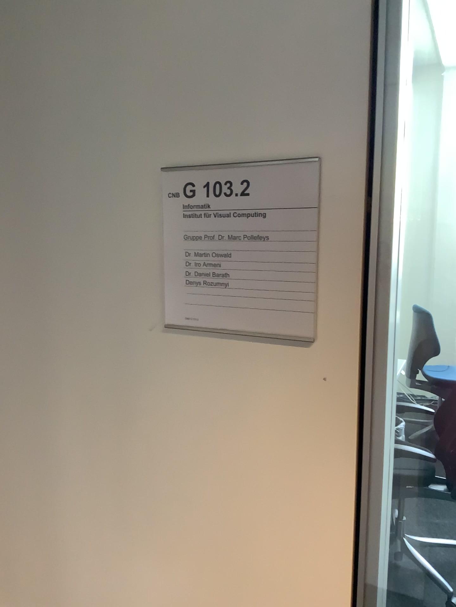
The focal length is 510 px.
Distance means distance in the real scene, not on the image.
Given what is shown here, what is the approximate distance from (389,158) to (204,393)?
0.38m

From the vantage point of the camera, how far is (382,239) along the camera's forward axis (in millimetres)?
560

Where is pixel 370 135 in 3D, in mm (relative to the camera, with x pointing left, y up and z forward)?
(-159, 180, 563)

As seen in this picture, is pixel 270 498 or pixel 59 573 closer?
pixel 270 498

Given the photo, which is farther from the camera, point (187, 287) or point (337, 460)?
point (187, 287)

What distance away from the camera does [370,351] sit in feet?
1.93

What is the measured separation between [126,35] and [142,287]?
335mm

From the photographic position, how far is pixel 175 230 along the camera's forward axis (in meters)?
0.68

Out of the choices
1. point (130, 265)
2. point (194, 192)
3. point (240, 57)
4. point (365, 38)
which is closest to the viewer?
point (365, 38)

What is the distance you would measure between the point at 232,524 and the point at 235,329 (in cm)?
27

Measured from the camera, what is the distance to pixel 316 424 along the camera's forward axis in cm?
62

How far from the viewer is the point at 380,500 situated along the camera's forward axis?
615 millimetres

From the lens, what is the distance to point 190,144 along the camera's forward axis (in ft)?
2.13

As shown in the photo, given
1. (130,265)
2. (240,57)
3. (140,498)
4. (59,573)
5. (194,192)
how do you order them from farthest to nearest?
(59,573), (140,498), (130,265), (194,192), (240,57)

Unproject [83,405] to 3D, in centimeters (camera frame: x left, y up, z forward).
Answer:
(22, -17, 79)

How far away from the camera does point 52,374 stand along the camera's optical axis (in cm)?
81

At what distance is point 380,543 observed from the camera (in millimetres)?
627

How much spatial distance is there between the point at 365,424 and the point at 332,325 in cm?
12

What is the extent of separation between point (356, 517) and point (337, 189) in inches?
15.5

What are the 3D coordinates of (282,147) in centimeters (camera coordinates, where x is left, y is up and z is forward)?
(-7, 18, 60)

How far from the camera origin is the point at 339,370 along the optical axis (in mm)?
606

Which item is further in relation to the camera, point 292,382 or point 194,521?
point 194,521

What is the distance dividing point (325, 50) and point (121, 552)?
76 centimetres
